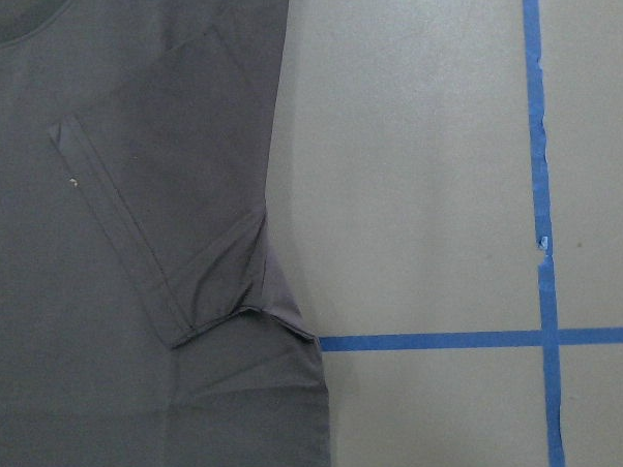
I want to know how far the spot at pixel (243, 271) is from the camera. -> roughly 13in
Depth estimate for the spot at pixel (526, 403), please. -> roughly 12in
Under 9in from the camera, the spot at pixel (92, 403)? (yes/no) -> no
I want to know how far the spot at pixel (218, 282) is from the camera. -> roughly 13in
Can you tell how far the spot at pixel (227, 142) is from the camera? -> roughly 13in
